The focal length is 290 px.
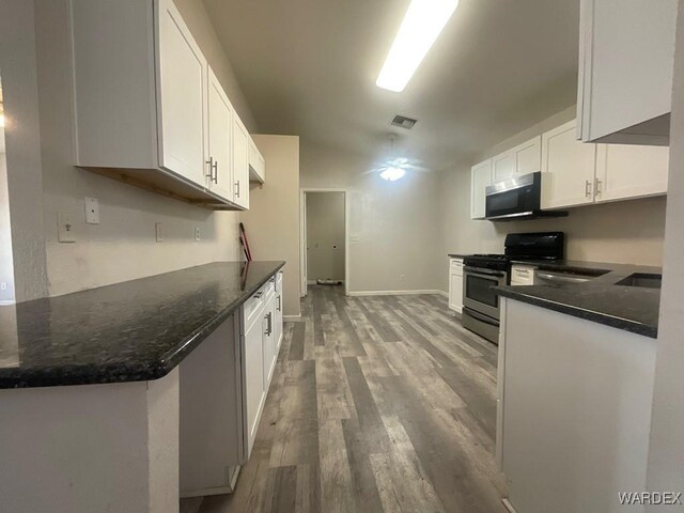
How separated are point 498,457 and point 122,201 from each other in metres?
2.12

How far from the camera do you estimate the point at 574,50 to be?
2.20 m

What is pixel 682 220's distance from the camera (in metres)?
0.59

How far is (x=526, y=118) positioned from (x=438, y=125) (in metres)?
1.02

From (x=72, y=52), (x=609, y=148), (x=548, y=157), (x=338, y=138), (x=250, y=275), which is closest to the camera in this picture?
(x=72, y=52)

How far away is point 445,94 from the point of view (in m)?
3.14

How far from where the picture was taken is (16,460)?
49 cm

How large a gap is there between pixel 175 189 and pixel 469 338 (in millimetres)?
3264

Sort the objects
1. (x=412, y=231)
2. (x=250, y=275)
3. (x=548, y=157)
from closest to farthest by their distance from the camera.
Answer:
(x=250, y=275), (x=548, y=157), (x=412, y=231)

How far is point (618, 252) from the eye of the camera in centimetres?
258

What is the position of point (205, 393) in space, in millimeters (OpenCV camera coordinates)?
(-611, 616, 1287)

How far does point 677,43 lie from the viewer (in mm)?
600

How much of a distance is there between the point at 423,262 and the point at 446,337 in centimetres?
283

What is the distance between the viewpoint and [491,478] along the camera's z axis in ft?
4.58

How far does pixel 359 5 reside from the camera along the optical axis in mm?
2145

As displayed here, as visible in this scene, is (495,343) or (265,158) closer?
(495,343)

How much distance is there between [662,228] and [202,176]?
3.28m

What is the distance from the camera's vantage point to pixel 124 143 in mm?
1091

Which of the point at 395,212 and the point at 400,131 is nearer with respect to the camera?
the point at 400,131

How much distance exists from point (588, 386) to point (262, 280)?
4.92 ft

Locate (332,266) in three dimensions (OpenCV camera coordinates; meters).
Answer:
(-0.25, 0.28, 7.87)

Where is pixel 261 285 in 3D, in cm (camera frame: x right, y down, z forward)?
(-46, 17, 163)

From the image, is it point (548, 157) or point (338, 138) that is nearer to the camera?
point (548, 157)
